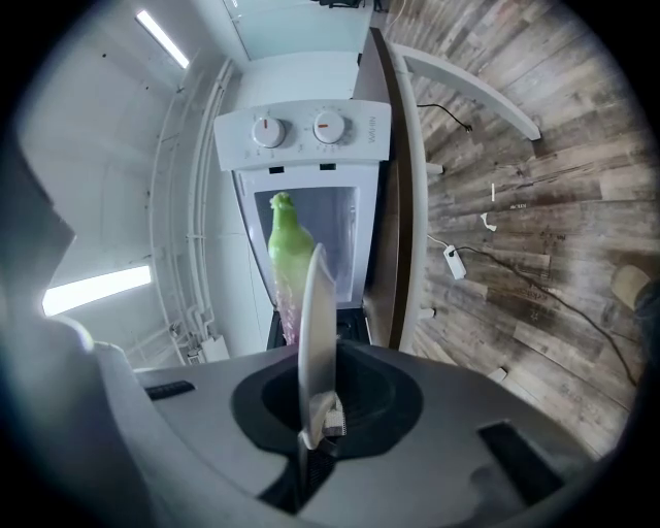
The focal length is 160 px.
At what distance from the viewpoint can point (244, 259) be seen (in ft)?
7.81

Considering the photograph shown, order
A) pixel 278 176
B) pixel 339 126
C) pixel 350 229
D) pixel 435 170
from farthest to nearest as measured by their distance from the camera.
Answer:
1. pixel 435 170
2. pixel 350 229
3. pixel 278 176
4. pixel 339 126

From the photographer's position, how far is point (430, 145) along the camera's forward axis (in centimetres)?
94.7

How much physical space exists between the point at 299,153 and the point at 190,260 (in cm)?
257.7

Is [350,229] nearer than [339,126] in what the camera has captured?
No

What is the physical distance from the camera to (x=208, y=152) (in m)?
1.81

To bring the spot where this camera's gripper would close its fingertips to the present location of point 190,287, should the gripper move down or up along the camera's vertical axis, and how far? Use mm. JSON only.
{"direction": "down", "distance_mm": 388}

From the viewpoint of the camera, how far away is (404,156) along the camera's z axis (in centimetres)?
19.4

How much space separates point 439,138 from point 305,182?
1284mm

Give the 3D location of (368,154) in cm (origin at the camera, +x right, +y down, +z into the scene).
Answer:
(5.0, -14.4, 18.3)

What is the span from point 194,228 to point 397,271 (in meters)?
2.73

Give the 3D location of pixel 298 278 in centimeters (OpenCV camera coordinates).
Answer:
(-2.1, 1.2, 9.8)

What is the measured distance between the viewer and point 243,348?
260.8 cm

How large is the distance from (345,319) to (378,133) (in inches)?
14.67

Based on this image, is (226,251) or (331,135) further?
(226,251)

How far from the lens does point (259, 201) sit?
24.7cm

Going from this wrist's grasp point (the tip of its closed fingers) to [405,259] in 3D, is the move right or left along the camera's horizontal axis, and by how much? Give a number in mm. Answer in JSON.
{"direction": "right", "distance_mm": 122}

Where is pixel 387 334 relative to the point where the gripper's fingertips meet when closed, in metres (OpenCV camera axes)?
(0.112, 0.086, 0.161)

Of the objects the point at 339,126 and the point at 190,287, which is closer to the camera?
the point at 339,126

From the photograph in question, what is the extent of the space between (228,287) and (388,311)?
290.3 centimetres

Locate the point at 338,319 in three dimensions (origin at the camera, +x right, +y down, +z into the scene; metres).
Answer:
(0.019, 0.144, 0.368)

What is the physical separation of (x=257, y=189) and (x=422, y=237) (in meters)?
0.28

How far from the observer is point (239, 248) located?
234.9cm

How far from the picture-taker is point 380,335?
0.30 metres

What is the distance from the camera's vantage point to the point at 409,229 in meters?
0.22

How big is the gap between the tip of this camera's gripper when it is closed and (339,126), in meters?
0.22

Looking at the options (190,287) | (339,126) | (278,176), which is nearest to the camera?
(339,126)
